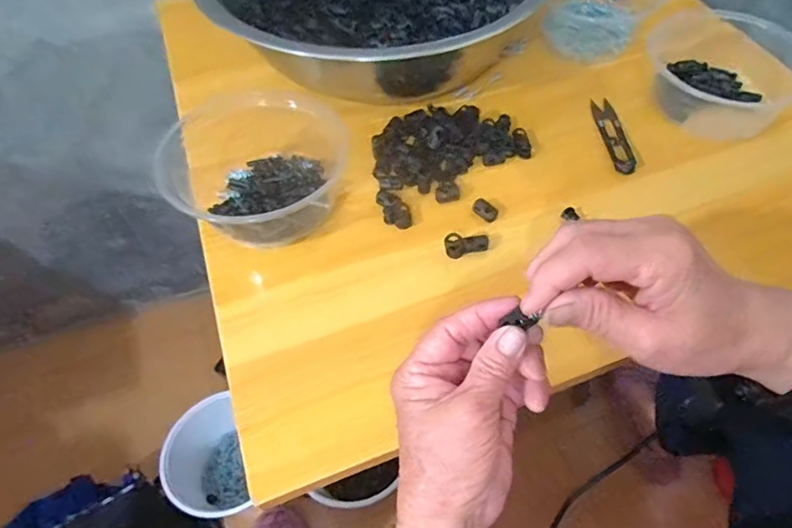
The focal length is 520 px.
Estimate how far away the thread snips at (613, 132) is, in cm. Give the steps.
Edge pixels: (599, 102), (631, 174)
True size ≈ 7.2 cm
Size in pixels = √((631 - 599)² + (174 - 102)²) = 79 px
Depth = focal length · true size / size in pixels = 520 · 7.2 / 79 = 47.4 cm
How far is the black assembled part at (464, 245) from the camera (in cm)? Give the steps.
Edge pixels: (443, 244), (490, 244)
True size ≈ 3.5 cm
Size in pixels = 490 - 443 = 47 px
Depth = focal length · true size / size in pixels = 520 · 3.5 / 47 = 38.7 cm
